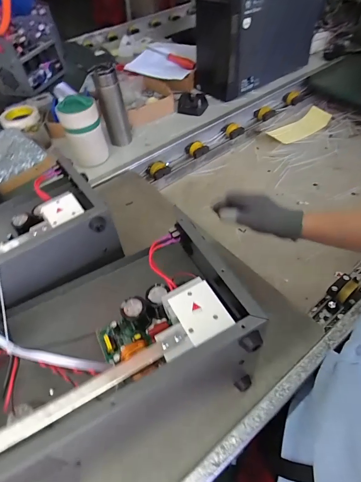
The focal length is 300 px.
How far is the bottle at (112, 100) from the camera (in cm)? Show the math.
Edge pixels: (101, 65), (123, 146)
Actual size ≈ 23.0 cm
Size in the image = √((123 - 101)² + (146 - 65)²) = 84 px
Depth = focal length · actual size / size in the image = 300 · 23.0 / 84 = 82.1 cm
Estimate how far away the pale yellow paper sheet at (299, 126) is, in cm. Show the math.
Edge pixels: (276, 140), (327, 112)
Actual size ≈ 18.8 cm
Size in the image = √((327 - 276)² + (140 - 112)²) = 58 px
Depth = focal length · actual size / size in the image = 300 · 18.8 / 58 = 97.2 cm
